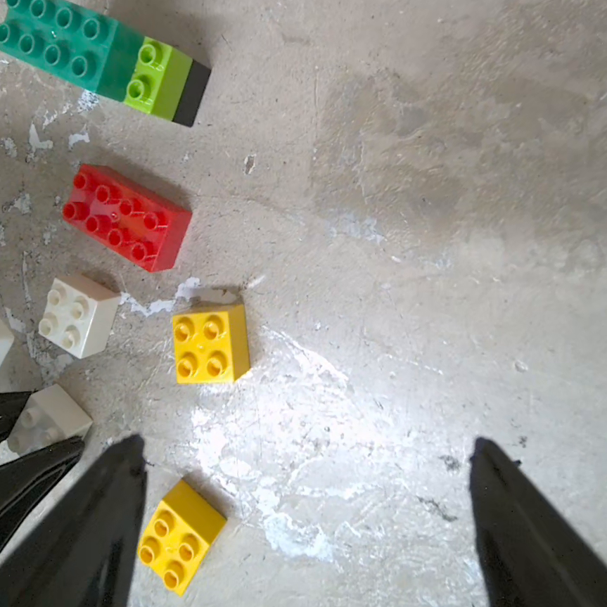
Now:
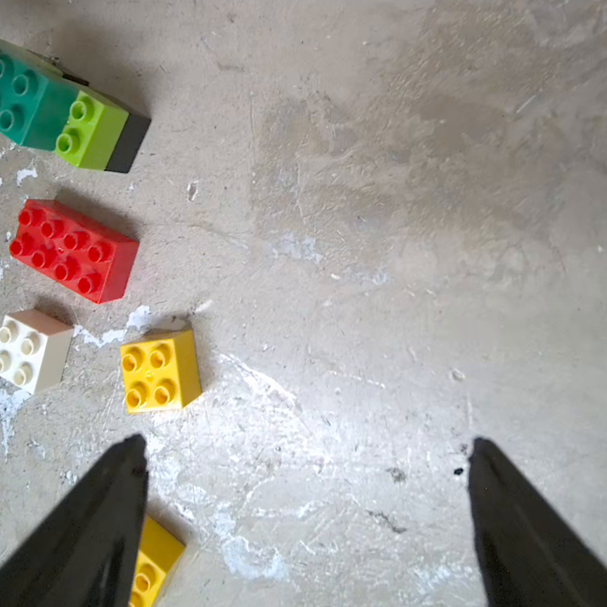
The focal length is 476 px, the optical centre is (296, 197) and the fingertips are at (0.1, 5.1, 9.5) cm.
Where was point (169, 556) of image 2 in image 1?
[211, 528]
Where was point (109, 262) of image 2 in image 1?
[163, 230]
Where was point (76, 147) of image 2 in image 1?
[146, 94]
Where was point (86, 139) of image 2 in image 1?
[156, 87]
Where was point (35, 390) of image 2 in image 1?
[82, 354]
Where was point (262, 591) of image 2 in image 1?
[303, 569]
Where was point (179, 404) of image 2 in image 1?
[230, 377]
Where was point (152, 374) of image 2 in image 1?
[204, 346]
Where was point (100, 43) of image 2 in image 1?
[159, 9]
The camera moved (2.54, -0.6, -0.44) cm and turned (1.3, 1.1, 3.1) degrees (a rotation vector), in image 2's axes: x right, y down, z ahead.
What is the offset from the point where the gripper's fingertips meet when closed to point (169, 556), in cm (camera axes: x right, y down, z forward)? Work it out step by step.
Match in image 1: (211, 528)
Lens distortion: small
Corrected for the turn = (211, 528) rotated by (-1.3, -1.1, -3.1) degrees = (219, 550)
Shift in x = 219 − 169 = 50 px
Pixels from centre = 219 − 296 = -77 px
Depth = (focal length × move right − pixels from centre × move ahead) / shift = (476 × 2.54 − (-77) × (-0.44)) / 50 = (1209.04 − 33.88) / 50 = 1175.16 / 50 = 23.5 cm
Right of the camera ≈ -6.3 cm
Down from the camera ≈ 16.5 cm
Offset = (right, down, depth) − fingertips = (-6.3, 16.5, 23.5) − (0.1, 5.1, 9.5) = (-6.4, 11.4, 14.0) cm
Between the fingers? no
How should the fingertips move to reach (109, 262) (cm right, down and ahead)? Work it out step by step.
Match in image 1: (163, 230)
Lens distortion: small
Corrected for the turn = (163, 230) rotated by (-1.3, -1.1, -3.1) degrees = (155, 249)
Shift in x = 155 − 109 = 46 px
Pixels from centre = 155 − 296 = -141 px
Depth = (focal length × move right − pixels from centre × move ahead) / shift = (476 × 2.54 − (-141) × (-0.44)) / 46 = (1209.04 − 62.04) / 46 = 1147 / 46 = 24.9 cm
Right of the camera ≈ -9.8 cm
Down from the camera ≈ 3.2 cm
Offset = (right, down, depth) − fingertips = (-9.8, 3.2, 24.9) − (0.1, 5.1, 9.5) = (-9.9, -1.9, 15.4) cm
Between the fingers? no
